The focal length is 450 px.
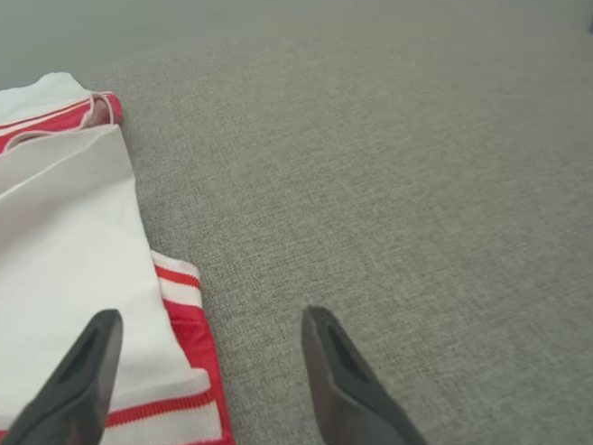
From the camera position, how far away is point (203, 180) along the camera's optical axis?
195mm

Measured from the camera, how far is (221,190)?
0.621 feet

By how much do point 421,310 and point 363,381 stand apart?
0.07m

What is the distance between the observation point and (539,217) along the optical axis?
0.17 meters

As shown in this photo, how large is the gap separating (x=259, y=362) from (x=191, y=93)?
0.593ft

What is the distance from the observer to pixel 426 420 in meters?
0.12

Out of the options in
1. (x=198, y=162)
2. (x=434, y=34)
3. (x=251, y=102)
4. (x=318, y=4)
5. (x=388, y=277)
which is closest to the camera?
(x=388, y=277)

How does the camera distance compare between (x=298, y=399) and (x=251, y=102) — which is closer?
(x=298, y=399)

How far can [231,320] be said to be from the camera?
14.1cm

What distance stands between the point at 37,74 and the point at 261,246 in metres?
0.58

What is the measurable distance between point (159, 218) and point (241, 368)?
77mm

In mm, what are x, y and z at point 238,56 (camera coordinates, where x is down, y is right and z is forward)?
(-104, -38, 294)

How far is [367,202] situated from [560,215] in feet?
0.20

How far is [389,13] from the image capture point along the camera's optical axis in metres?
0.32

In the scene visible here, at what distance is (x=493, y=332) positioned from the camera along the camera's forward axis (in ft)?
0.45

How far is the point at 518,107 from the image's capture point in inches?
8.72

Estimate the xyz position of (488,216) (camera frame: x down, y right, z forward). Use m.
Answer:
(-0.001, 0.065, 0.172)

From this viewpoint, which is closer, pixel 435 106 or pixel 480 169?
pixel 480 169

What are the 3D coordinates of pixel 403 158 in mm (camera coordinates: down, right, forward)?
(-25, 42, 198)

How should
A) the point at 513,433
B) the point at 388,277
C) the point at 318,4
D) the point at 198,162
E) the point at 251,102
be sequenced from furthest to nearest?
the point at 318,4, the point at 251,102, the point at 198,162, the point at 388,277, the point at 513,433

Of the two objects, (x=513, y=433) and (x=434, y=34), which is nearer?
(x=513, y=433)

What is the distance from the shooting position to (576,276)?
151mm
